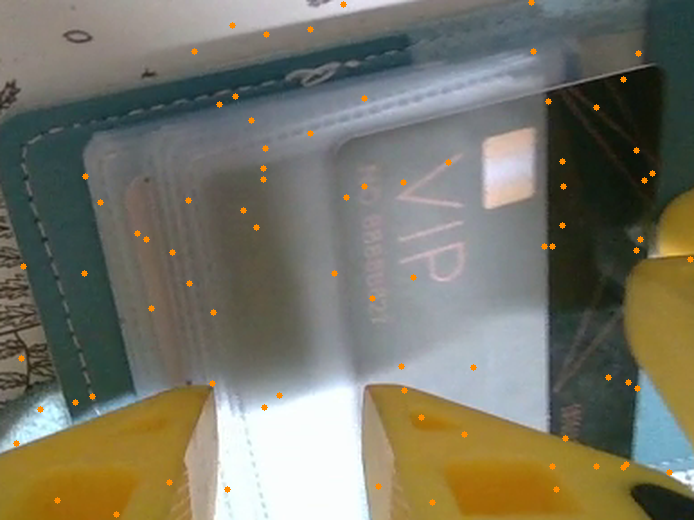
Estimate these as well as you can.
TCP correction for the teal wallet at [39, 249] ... Left by 3.3 cm, up by 2.1 cm.
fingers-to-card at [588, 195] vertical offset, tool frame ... Up by 1.7 cm.
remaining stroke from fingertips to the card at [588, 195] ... 3.0 cm.
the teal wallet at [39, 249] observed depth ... 9.2 cm.
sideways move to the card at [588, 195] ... Right by 4.8 cm.
